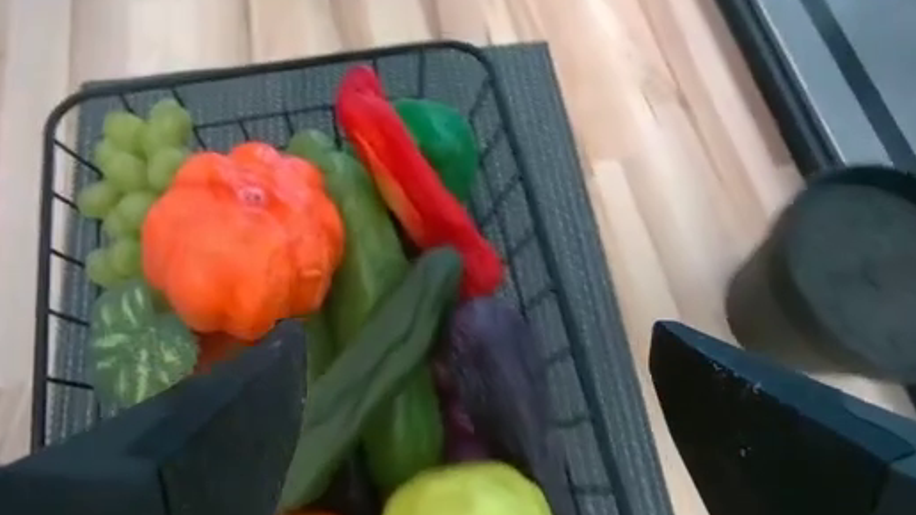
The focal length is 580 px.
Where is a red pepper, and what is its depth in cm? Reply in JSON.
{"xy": [432, 215], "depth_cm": 26.6}
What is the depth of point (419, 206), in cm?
26.5
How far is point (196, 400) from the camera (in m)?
0.071
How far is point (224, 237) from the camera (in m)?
0.209
